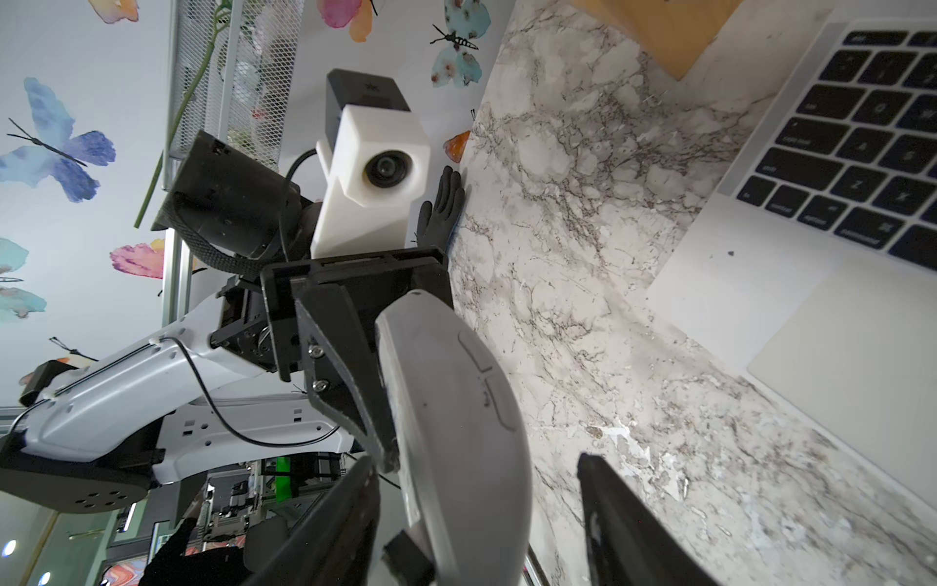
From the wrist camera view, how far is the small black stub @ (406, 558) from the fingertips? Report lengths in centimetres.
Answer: Roughly 2.7 cm
